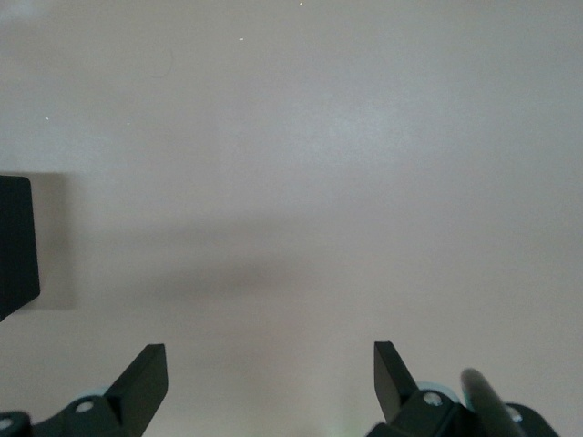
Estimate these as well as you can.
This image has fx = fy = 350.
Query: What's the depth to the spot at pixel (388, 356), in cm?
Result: The spot at pixel (388, 356) is at a depth of 13.6 cm.
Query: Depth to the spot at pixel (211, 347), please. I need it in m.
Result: The z-distance from the camera to the spot at pixel (211, 347) is 0.668 m.
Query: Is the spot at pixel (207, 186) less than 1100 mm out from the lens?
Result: yes
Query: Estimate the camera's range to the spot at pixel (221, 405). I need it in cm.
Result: Seen from the camera, the spot at pixel (221, 405) lies at a depth of 68.6 cm.
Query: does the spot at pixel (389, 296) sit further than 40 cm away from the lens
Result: yes
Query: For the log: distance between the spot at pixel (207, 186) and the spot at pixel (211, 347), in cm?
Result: The straight-line distance between the spot at pixel (207, 186) and the spot at pixel (211, 347) is 30.5 cm.
